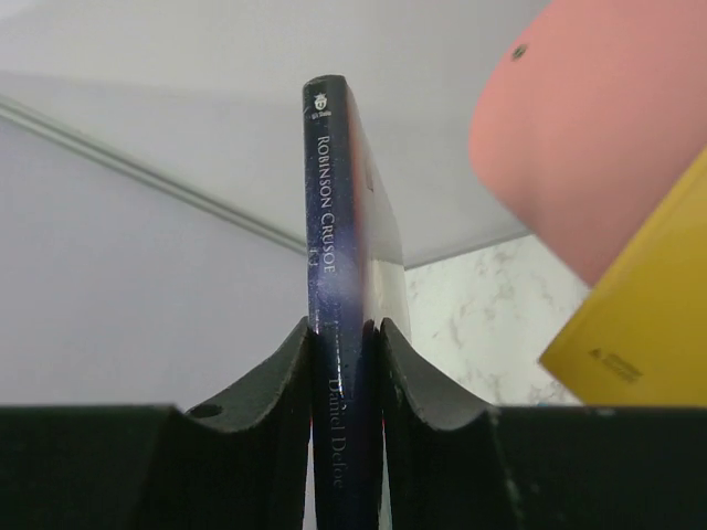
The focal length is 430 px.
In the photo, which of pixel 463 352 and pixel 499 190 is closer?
pixel 499 190

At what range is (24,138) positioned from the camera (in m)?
0.728

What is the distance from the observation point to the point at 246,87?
0.578 metres

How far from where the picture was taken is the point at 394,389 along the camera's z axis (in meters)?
0.091

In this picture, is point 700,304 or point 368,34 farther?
point 368,34

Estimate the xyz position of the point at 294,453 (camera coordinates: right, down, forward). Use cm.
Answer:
(-1.2, 3.9, 9.0)

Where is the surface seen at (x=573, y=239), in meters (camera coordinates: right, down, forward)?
(0.118, -0.014, 0.228)

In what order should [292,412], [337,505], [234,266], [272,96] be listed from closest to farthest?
1. [292,412]
2. [337,505]
3. [272,96]
4. [234,266]

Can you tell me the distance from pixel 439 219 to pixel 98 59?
576 mm

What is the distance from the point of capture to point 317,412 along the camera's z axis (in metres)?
0.118

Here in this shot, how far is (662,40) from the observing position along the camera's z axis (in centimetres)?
22.9

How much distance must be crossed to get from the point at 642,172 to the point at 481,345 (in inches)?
21.53

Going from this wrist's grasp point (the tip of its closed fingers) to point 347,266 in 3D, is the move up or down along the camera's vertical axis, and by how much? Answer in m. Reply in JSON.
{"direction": "up", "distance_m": 0.020}

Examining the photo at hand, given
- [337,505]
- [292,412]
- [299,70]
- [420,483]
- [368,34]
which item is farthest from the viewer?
[299,70]

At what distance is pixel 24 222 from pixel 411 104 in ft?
2.134

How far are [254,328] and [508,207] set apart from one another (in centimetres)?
71.2

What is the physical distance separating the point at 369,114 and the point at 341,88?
45.1 cm

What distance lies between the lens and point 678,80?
21.2 centimetres

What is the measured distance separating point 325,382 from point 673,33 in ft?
0.847

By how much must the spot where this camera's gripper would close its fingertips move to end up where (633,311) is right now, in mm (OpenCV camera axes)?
(118, -2, 26)

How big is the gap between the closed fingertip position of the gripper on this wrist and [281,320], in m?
0.807

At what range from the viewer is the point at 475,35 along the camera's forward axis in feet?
1.446

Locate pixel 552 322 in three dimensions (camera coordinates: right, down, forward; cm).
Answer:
(29.4, 8.4, 62.7)

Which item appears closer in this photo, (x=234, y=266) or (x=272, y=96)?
(x=272, y=96)

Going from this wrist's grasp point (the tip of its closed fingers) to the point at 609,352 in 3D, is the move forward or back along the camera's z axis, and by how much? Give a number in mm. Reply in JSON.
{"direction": "forward", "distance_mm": 29}

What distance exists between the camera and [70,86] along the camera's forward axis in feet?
2.112

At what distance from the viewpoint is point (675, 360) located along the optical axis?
166 mm
